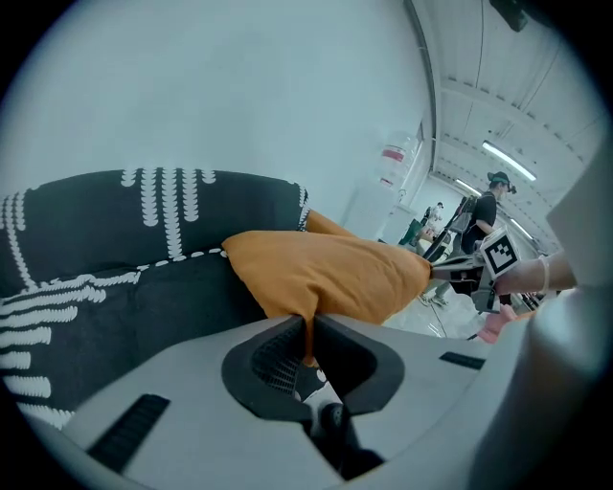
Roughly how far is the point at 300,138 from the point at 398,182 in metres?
0.904

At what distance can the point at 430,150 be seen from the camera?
10.653ft

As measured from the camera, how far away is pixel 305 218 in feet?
2.632

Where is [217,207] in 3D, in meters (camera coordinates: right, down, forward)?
(-0.332, -0.136, 0.480)

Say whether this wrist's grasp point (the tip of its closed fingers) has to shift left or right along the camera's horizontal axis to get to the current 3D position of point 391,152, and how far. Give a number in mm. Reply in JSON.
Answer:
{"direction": "right", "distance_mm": 671}

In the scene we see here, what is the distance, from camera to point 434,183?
441.9 centimetres

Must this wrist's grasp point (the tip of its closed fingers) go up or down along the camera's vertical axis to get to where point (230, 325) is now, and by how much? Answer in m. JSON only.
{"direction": "down", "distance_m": 0.146}

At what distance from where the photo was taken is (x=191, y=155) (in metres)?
0.375

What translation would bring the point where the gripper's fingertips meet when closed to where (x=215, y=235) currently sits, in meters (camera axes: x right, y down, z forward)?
(-0.363, -0.084, 0.392)

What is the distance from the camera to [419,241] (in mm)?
3037

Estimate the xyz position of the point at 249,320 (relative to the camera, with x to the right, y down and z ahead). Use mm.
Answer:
(-147, 194, 329)

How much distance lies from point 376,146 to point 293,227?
113.9cm

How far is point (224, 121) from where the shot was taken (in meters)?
0.383

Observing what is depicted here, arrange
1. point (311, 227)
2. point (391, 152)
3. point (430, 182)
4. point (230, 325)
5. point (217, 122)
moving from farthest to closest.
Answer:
1. point (430, 182)
2. point (391, 152)
3. point (311, 227)
4. point (217, 122)
5. point (230, 325)

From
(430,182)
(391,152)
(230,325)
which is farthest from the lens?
(430,182)

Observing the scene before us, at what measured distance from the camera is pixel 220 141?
41.8cm

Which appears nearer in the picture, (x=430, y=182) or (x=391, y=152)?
(x=391, y=152)

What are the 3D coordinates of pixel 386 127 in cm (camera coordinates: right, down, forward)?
(75.7, -111.6, 106.7)

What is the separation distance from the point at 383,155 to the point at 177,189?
138.0 centimetres

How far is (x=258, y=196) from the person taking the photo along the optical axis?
58.9 cm

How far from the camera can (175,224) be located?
387 millimetres

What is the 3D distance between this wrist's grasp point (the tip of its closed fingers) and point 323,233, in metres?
0.646

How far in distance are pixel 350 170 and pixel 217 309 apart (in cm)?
119.2

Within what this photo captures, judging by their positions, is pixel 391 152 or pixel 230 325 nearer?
pixel 230 325

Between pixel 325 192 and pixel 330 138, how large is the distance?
0.366 m

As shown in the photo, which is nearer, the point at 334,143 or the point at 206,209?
the point at 206,209

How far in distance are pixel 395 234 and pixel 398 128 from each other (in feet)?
5.022
